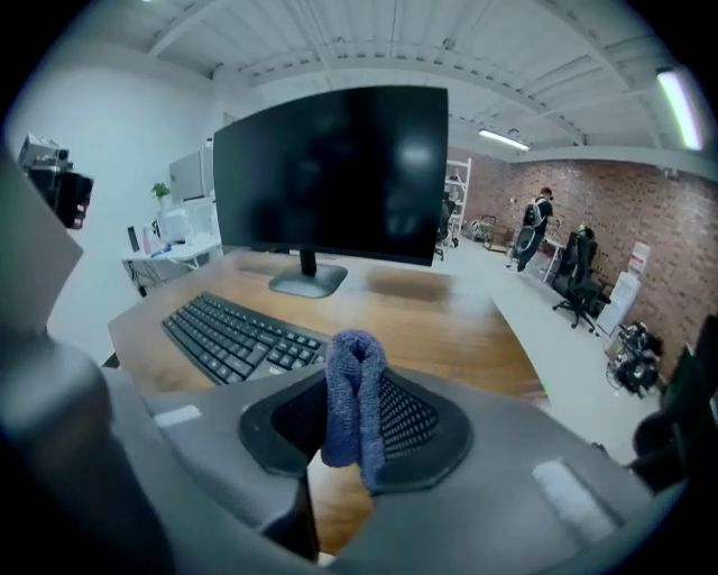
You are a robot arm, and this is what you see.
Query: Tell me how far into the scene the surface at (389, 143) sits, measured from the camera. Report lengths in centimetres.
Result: 25.3 cm
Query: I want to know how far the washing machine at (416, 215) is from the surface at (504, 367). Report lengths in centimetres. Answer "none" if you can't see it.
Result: none
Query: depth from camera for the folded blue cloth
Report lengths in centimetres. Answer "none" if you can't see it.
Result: 7.9 cm
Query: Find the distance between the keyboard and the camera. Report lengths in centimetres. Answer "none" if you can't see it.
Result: 23.9 cm
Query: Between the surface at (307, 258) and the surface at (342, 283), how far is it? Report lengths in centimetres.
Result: 11.3 cm
